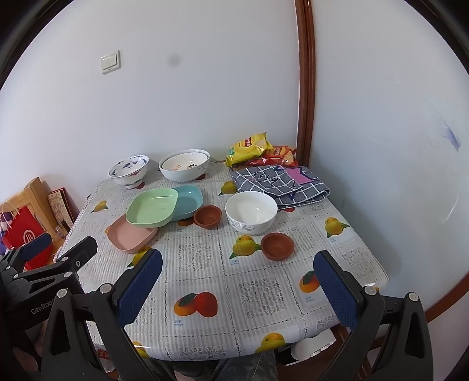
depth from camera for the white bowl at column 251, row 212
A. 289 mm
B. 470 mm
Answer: B
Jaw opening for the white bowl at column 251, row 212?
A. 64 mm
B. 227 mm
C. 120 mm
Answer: C
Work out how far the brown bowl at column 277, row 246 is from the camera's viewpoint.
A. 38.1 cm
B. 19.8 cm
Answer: A
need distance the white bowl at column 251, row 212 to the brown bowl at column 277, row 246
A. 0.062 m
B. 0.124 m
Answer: B
